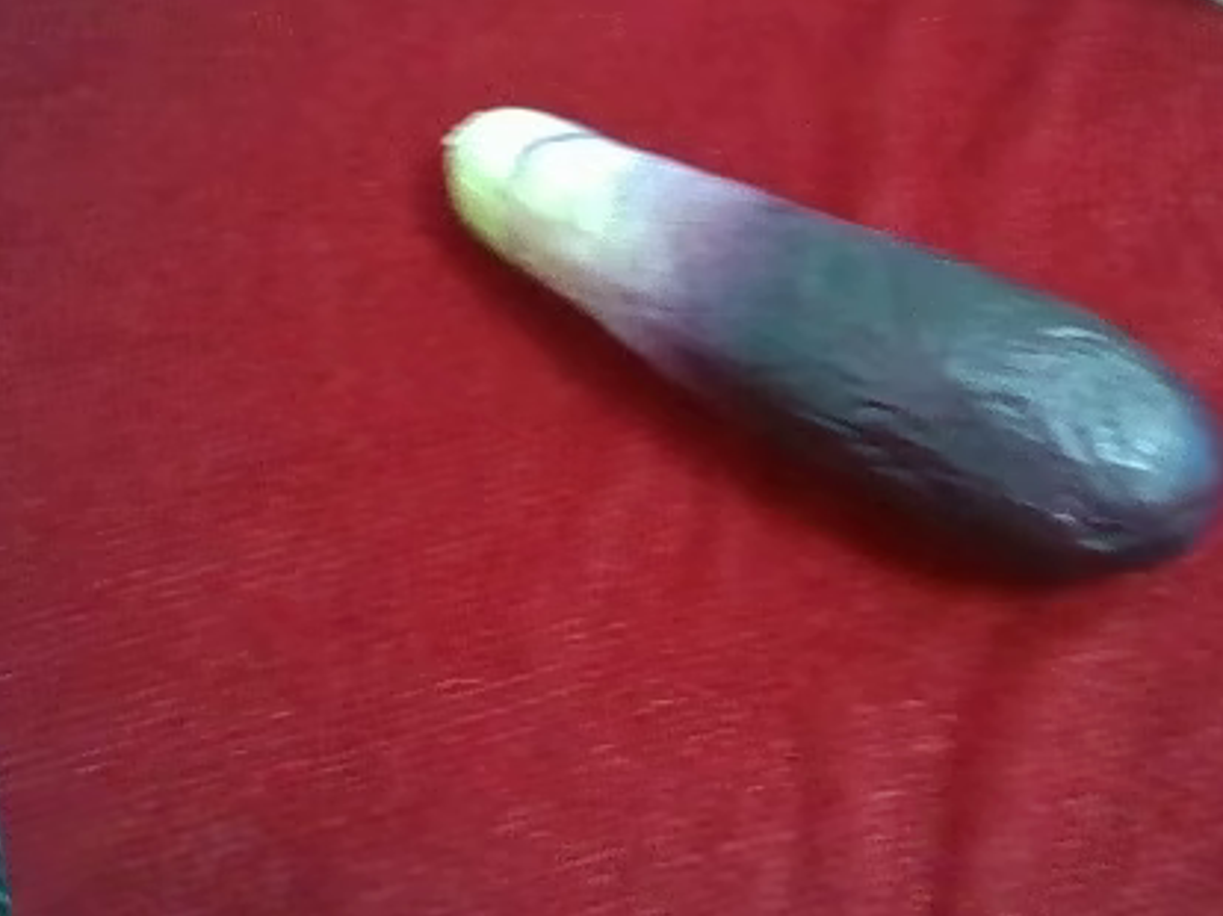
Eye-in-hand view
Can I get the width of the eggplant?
It measures about 3.9 cm.

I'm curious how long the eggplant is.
Roughly 14.9 cm at its longest.

